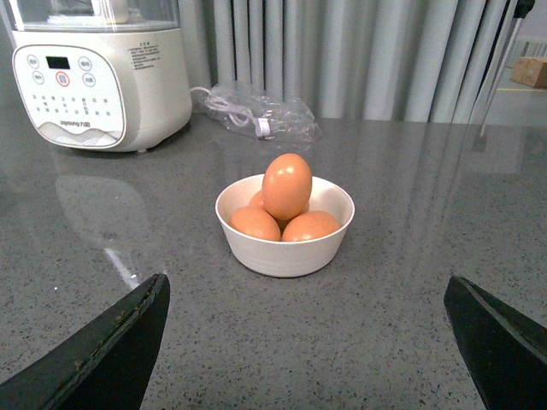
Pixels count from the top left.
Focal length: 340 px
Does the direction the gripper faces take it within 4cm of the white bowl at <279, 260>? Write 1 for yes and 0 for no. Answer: 0
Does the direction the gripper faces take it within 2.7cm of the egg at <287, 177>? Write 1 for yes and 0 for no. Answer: 0
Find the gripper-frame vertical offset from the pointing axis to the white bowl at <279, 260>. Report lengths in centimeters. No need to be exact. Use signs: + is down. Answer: 9
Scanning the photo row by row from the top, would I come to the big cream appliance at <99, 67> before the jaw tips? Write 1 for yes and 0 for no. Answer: 1
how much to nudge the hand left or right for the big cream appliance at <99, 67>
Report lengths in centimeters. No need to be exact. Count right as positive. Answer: -22
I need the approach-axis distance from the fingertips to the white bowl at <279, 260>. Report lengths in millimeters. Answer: 128
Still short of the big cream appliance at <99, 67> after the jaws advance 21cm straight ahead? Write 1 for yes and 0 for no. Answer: 1
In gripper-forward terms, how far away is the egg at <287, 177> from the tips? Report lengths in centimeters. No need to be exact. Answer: 17
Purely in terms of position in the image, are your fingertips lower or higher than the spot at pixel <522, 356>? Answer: higher
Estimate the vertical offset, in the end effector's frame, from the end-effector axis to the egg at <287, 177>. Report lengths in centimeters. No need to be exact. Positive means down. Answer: 4
